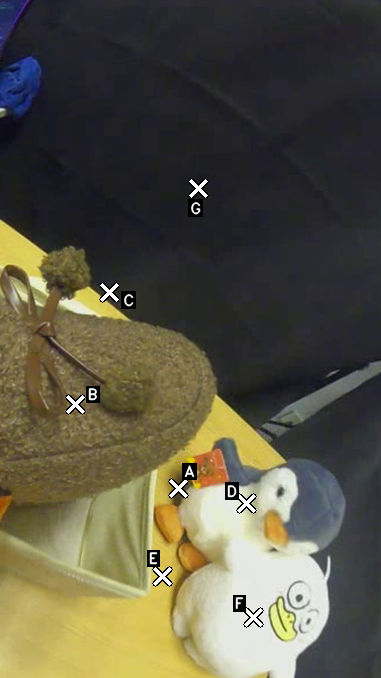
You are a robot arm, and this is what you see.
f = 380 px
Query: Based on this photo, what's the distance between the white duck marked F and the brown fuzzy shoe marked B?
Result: Approx. 32.1 centimetres.
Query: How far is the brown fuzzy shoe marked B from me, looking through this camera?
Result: Approx. 13.8 centimetres.
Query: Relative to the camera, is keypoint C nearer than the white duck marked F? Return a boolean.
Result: False
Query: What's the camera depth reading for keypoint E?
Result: Approx. 39.4 centimetres.
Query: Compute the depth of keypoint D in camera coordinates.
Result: Approx. 37.3 centimetres.
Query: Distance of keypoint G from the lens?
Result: Approx. 84.5 centimetres.
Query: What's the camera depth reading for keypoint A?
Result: Approx. 48.9 centimetres.
